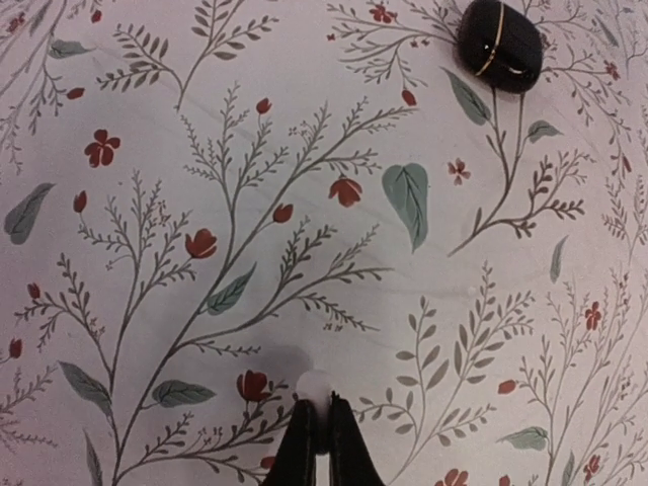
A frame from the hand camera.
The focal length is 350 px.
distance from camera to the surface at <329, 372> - 11.5 centimetres.
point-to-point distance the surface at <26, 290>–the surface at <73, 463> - 7.4 centimetres.
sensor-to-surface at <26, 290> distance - 10.5 centimetres.
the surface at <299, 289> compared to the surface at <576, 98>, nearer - The surface at <299, 289>.
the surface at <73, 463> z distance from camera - 9.5 centimetres.
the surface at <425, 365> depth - 11.9 centimetres.
